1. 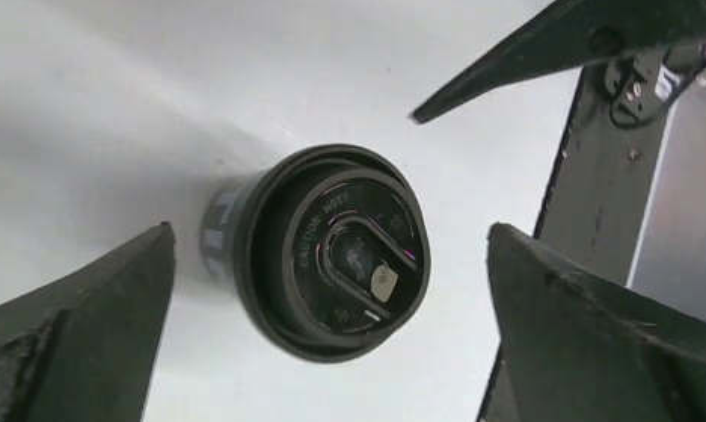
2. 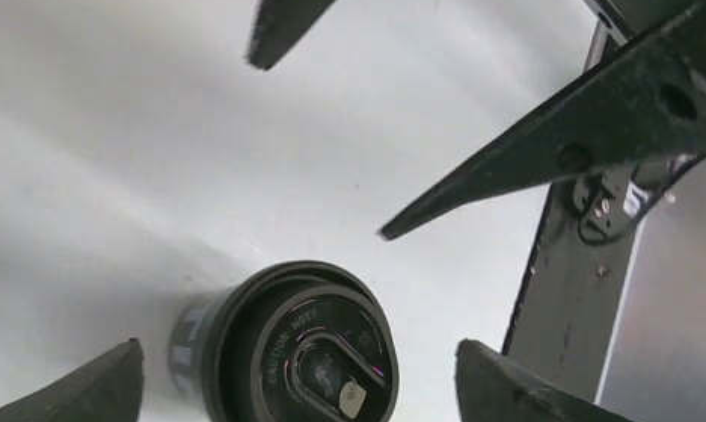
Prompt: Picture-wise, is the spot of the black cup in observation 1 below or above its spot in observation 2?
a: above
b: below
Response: a

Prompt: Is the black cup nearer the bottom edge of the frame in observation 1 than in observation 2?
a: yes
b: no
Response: b

